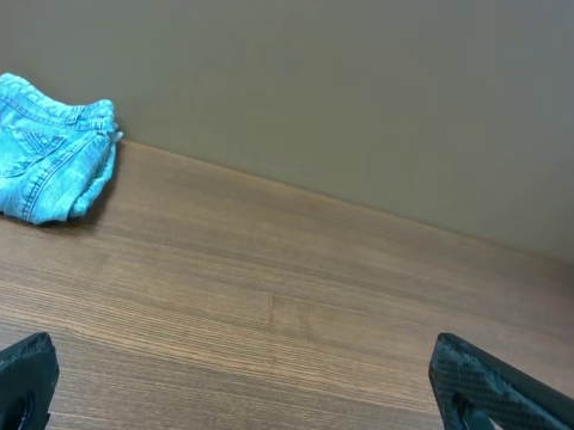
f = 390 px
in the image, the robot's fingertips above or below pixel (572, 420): Above.
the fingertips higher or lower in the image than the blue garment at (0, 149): Lower.
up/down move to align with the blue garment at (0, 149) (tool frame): Down 4.9 centimetres.
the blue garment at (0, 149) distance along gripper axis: 34.2 centimetres.
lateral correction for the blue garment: Left 27.3 centimetres.
